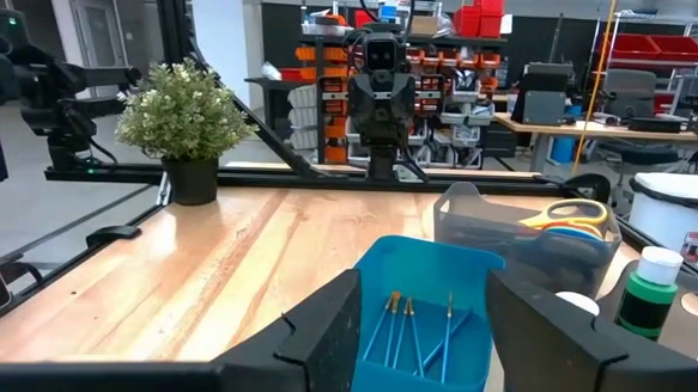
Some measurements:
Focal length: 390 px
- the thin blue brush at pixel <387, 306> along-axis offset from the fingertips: 24.8 cm
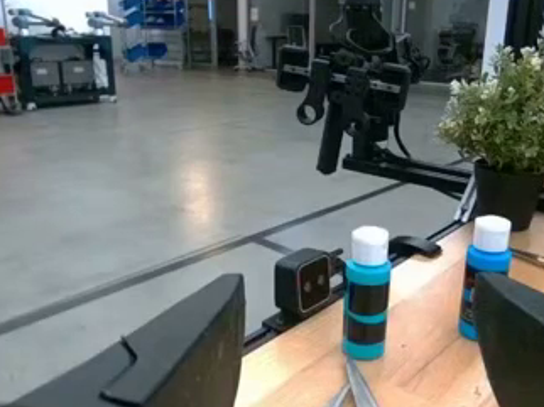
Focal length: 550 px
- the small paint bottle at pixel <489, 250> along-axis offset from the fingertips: 29.2 cm
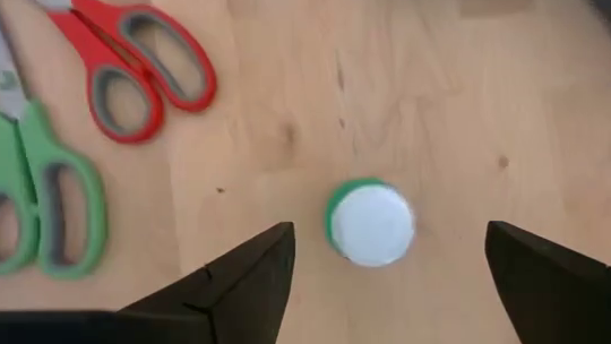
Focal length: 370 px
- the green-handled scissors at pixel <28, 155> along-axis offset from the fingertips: 9.6 cm
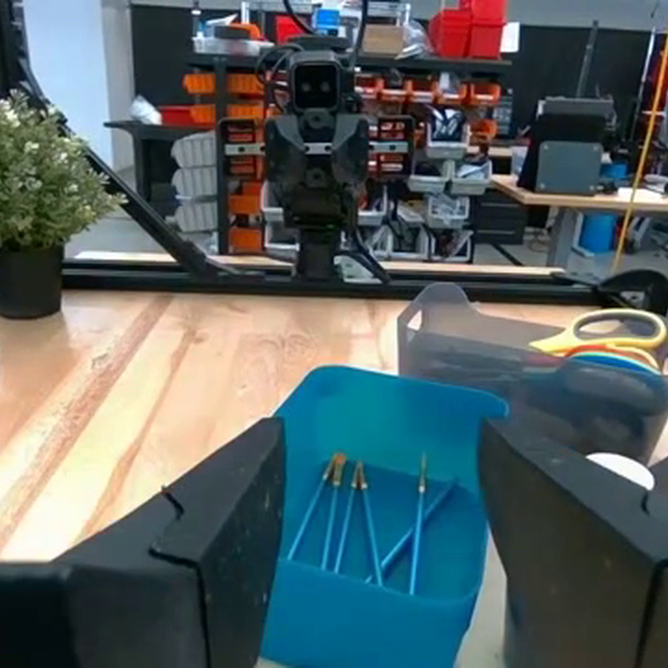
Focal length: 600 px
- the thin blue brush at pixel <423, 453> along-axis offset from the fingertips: 26.1 cm
